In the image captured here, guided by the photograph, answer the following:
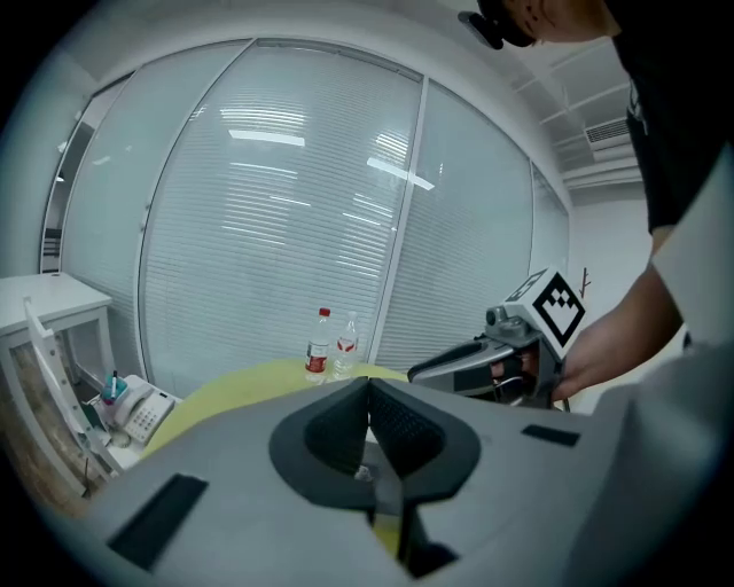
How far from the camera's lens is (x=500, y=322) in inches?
6.55

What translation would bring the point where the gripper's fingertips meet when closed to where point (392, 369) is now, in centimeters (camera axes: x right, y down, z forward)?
(11.7, 31.7, 68.1)

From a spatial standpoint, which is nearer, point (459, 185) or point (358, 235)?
point (358, 235)

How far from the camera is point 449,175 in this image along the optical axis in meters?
0.757

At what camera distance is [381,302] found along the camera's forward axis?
737 mm

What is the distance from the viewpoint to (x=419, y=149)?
27.27 inches

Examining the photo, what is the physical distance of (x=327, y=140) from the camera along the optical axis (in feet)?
1.919

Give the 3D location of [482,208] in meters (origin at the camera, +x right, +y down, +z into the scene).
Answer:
(0.672, -0.499, 0.840)

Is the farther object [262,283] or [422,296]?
[422,296]

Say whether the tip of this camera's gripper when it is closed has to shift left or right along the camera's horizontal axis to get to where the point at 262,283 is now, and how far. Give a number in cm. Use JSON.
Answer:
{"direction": "left", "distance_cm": 41.2}

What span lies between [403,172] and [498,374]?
84.7cm

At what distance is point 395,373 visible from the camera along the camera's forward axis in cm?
67.0

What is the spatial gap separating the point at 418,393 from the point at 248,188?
2.669ft

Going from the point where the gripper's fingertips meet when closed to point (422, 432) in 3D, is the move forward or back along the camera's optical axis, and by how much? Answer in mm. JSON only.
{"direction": "back", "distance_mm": 50}

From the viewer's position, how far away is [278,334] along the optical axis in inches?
25.57

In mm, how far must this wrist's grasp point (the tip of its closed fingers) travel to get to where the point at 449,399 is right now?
51

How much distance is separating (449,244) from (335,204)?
0.570m

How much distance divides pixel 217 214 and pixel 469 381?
871 millimetres

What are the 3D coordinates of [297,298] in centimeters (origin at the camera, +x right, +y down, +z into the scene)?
(-27.2, 2.1, 65.3)

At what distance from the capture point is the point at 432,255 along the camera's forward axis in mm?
782

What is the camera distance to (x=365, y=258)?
70.2 cm

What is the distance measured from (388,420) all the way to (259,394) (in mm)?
457

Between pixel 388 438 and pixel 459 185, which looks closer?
pixel 388 438

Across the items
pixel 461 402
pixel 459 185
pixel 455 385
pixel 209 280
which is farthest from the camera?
pixel 459 185

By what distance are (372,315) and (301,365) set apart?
348mm

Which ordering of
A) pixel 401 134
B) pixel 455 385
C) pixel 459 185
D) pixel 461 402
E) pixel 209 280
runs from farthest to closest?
pixel 459 185
pixel 401 134
pixel 209 280
pixel 455 385
pixel 461 402

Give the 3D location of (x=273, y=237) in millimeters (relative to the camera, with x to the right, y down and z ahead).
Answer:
(-356, -212, 597)
